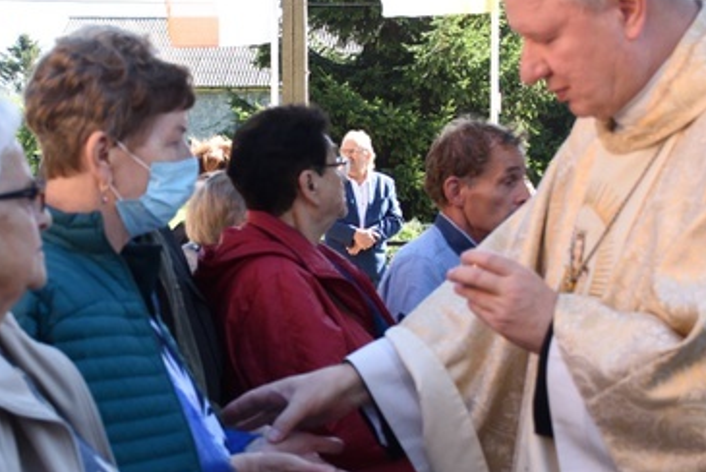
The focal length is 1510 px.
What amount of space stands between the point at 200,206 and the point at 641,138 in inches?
81.0

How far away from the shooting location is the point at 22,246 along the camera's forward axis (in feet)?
7.42

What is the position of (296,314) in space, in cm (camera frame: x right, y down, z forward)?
(-13, 19, 361)

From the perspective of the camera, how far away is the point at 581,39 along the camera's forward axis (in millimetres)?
3031

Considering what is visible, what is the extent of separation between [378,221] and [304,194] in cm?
599

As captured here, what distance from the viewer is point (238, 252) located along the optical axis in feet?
12.2

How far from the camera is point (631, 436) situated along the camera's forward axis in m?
2.80

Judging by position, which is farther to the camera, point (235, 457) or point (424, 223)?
point (424, 223)

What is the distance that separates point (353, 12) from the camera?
3017 cm

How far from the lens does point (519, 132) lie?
5353mm

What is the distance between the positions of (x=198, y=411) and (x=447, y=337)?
2.24 ft

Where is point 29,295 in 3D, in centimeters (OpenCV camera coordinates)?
(-60, 11, 279)

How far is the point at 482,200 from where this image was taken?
4885mm

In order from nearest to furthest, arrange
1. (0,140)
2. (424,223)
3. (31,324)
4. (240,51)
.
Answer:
1. (0,140)
2. (31,324)
3. (424,223)
4. (240,51)

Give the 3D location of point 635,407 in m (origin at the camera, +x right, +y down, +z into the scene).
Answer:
(0.51, 0.31, 2.77)

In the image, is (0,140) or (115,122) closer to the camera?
(0,140)

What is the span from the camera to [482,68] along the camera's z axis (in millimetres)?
29589

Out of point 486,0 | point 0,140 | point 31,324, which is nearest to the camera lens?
point 0,140

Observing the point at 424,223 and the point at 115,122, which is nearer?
the point at 115,122

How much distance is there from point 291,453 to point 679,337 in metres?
0.81

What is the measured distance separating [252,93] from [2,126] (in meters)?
30.8

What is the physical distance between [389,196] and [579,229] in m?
6.72

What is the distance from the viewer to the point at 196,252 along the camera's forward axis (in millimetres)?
4609
